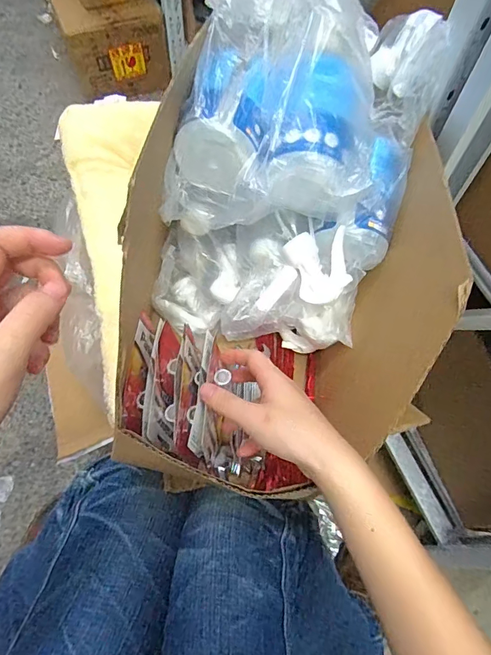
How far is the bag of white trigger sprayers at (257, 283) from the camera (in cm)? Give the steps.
Edges: (162, 257), (355, 295)
Physical size ≈ 20.4 cm
Apparent size = sqrt((355 - 162)^2 + (295 - 257)^2) = 197 px
Focal length ≈ 420 px
Depth = focal length * physical size / apparent size = 420 * 20.4 / 197 = 43.5 cm
